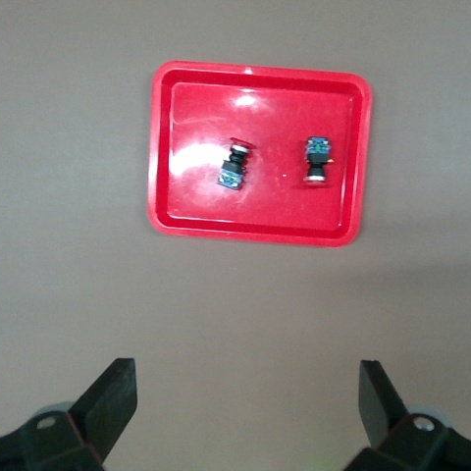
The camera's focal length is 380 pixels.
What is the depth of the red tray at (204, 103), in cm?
58.8
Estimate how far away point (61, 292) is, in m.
0.643
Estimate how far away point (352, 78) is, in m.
0.568
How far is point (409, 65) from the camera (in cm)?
59.5
